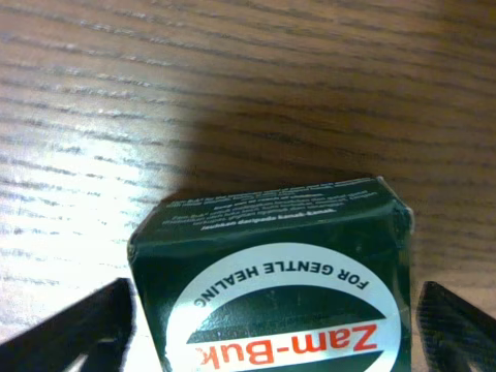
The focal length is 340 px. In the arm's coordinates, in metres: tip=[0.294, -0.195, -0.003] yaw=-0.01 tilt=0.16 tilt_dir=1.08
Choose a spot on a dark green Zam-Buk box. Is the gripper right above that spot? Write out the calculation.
Dark green Zam-Buk box: at (271, 269)
Going straight down, the gripper lands at: (275, 307)
Error right in the picture ~ -0.002 m
Error up in the picture ~ 0.024 m
Picture right, in the arm's axes = (cos(yaw), sin(yaw)) = (cos(-0.01), sin(-0.01)) = (1.000, -0.010)
Picture up, in the arm's axes = (-sin(yaw), cos(yaw)) = (0.010, 1.000)
Move = error right * picture right + error up * picture up = -0.002 * (1.000, -0.010) + 0.024 * (0.010, 1.000) = (-0.002, 0.024) m
Target = tip + move = (0.294, -0.195) + (-0.002, 0.024) = (0.292, -0.171) m
Length of the move = sqrt((-0.002)**2 + 0.024**2) = 0.024 m
Lined up (within 0.02 m)? 0.024 >= 0.02, so no
